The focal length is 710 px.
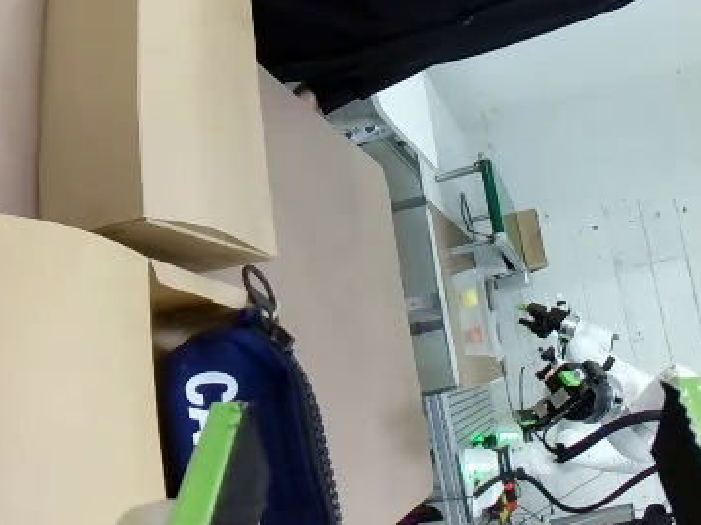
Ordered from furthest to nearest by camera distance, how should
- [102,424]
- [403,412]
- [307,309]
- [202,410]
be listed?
[403,412] → [307,309] → [202,410] → [102,424]

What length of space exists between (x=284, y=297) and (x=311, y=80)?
33.4 cm

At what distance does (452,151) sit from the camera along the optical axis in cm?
241.7

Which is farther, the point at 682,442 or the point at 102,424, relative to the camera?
the point at 102,424

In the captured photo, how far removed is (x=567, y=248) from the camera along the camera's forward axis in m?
3.330

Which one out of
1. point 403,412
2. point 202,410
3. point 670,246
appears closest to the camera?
point 202,410

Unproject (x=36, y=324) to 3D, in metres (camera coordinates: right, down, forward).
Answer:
(-0.145, 0.030, 0.305)

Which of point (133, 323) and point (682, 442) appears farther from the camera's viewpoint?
point (133, 323)

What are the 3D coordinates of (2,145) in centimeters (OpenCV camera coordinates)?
(-21.8, -7.0, 40.3)

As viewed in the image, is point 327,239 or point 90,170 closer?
point 90,170

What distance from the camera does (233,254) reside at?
525 mm

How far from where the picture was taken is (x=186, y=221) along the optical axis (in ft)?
1.419

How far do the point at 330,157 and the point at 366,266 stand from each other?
18.0 cm

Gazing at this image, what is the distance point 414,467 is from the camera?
1115 mm

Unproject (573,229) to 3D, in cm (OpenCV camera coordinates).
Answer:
(108.4, -15.8, 333.8)

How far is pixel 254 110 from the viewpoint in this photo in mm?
567

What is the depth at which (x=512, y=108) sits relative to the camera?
351.7cm

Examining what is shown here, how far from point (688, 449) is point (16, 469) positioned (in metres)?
0.264

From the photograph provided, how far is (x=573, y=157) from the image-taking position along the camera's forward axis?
3.405m

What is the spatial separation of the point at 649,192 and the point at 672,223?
0.197m

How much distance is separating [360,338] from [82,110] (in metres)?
0.635

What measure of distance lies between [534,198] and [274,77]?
271.3 cm

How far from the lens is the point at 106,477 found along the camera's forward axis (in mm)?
321
